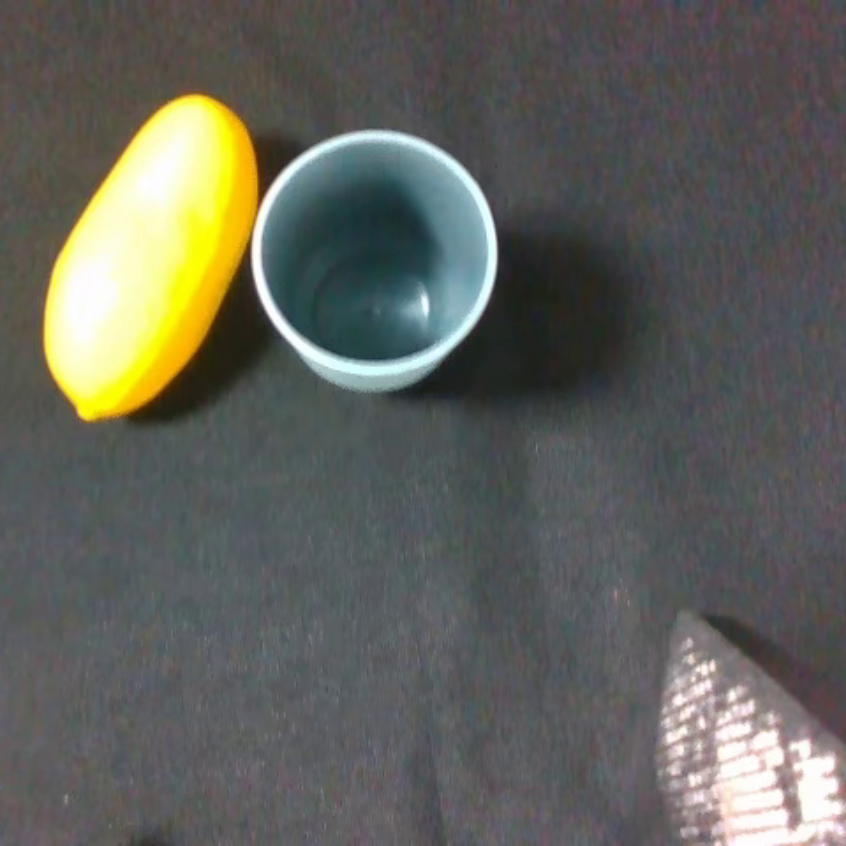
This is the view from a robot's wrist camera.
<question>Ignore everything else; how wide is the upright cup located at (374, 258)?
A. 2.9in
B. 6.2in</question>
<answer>A</answer>
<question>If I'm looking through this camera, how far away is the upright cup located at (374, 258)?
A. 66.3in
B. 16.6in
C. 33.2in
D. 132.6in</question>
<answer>B</answer>
